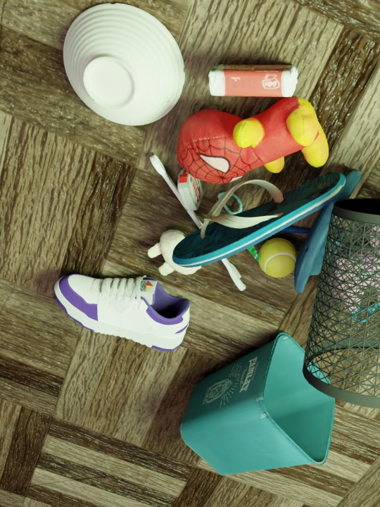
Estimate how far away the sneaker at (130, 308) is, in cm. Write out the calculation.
Edge pixels: (54, 285), (189, 322)
Real size across the line of sight ~ 24.4 cm
Size in the image = sqrt((189 - 54)**2 + (322 - 285)**2) = 140 px
Focal length ~ 650 px
Distance from the camera = focal length * real size / size in the image = 650 * 24.4 / 140 = 113.3 cm
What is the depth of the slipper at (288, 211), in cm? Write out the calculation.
Edge pixels: (172, 259), (344, 184)
Real size across the line of sight ~ 27.3 cm
Size in the image = sqrt((344 - 172)**2 + (259 - 184)**2) = 188 px
Distance from the camera = focal length * real size / size in the image = 650 * 27.3 / 188 = 94.4 cm
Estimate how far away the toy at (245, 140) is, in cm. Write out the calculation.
Edge pixels: (176, 156), (325, 134)
Real size across the line of sight ~ 21.6 cm
Size in the image = sqrt((325 - 176)**2 + (156 - 134)**2) = 151 px
Distance from the camera = focal length * real size / size in the image = 650 * 21.6 / 151 = 93.0 cm
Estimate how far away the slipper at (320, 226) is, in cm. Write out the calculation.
Edge pixels: (350, 170), (297, 292)
Real size across the line of sight ~ 20.3 cm
Size in the image = sqrt((350 - 297)**2 + (292 - 170)**2) = 133 px
Distance from the camera = focal length * real size / size in the image = 650 * 20.3 / 133 = 99.2 cm
